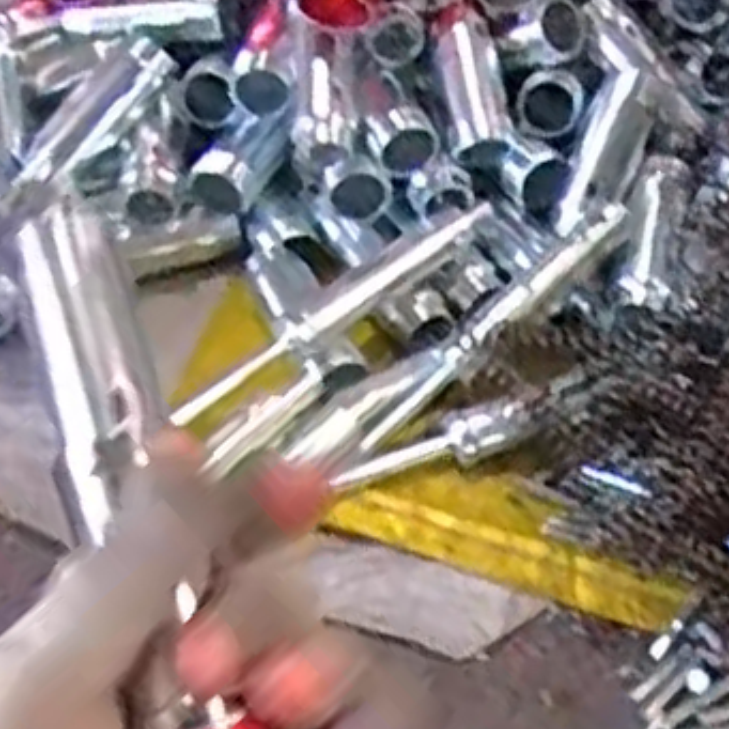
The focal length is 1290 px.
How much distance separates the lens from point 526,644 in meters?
0.417

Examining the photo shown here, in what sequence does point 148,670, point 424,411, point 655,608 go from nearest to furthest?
point 148,670 < point 655,608 < point 424,411

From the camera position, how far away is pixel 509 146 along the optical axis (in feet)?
1.646

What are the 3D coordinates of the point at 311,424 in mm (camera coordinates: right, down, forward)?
(-18, 20, 446)

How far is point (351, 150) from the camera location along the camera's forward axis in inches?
19.56

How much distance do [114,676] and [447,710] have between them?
0.167 meters

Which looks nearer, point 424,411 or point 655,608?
point 655,608

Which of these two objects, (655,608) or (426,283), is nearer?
(655,608)

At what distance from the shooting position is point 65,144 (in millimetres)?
511

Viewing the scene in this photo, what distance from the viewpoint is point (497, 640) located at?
1.373ft

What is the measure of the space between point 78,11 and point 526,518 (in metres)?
0.283

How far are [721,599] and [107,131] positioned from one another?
0.955 ft

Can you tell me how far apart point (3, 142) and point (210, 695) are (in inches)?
12.57

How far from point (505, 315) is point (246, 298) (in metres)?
0.109

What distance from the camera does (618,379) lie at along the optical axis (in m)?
0.452

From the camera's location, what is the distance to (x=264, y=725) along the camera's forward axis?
271mm

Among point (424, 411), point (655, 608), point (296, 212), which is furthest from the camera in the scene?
point (296, 212)

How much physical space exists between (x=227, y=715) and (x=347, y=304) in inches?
8.54

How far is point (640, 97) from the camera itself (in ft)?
1.611

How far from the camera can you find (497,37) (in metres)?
0.511

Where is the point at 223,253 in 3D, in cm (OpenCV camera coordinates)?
(-5.8, -4.6, 53.6)

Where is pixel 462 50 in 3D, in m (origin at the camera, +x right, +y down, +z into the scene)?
(0.038, -0.122, 0.496)
